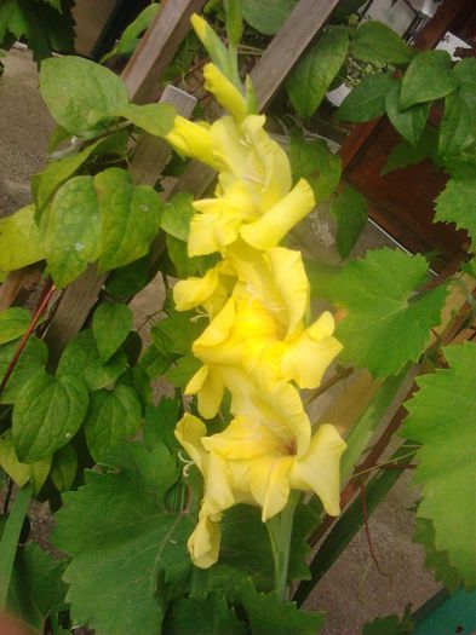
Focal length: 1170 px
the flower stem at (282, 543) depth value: 76.5 centimetres
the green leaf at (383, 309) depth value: 92.2 centimetres
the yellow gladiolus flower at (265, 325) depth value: 72.6 centimetres
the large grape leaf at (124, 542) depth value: 99.3 centimetres
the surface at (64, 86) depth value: 106.7 centimetres
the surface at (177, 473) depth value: 101.6 centimetres
